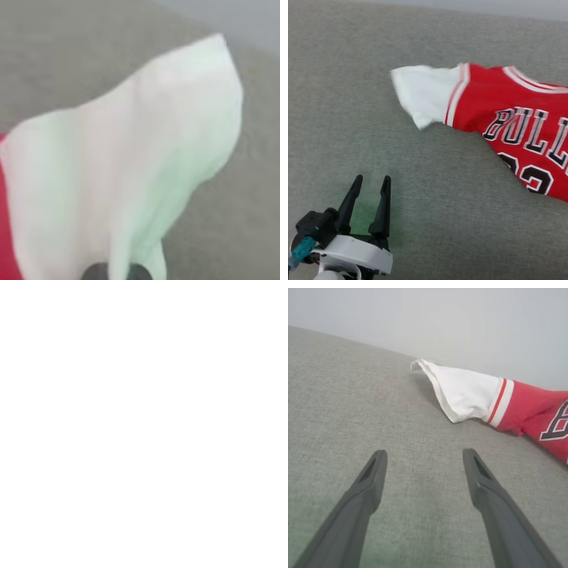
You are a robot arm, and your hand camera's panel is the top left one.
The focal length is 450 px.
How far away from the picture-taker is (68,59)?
0.827ft

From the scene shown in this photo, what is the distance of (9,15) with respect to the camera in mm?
256

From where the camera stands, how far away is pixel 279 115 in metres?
0.278

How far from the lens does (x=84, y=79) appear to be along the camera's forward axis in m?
0.248

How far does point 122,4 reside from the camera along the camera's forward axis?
287 millimetres

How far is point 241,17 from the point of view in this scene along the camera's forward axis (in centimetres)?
48.3

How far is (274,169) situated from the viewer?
256 millimetres
